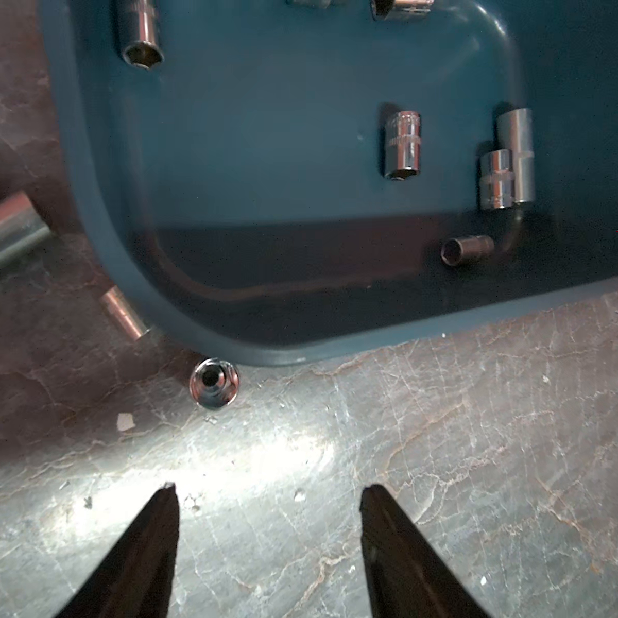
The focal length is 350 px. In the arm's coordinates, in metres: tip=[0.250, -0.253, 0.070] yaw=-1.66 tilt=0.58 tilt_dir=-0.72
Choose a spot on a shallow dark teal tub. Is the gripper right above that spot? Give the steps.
Shallow dark teal tub: at (258, 239)
Where the gripper would land: (218, 427)
Error right in the picture ≈ 0.017 m
Error up in the picture ≈ 0.078 m
Picture right, in the arm's axes = (cos(yaw), sin(yaw)) = (cos(-1.66), sin(-1.66)) = (-0.089, -0.996)
Picture up, in the arm's axes = (-sin(yaw), cos(yaw)) = (0.996, -0.089)
Move = error right × picture right + error up × picture up = 0.017 × (-0.089, -0.996) + 0.078 × (0.996, -0.089) = (0.076, -0.024) m
Target = tip + move = (0.250, -0.253) + (0.076, -0.024) = (0.326, -0.277) m
Length of the move = √(0.076² + (-0.024)²) = 0.080 m
Lined up (within 0.02 m)? 0.080 ≥ 0.02, so no
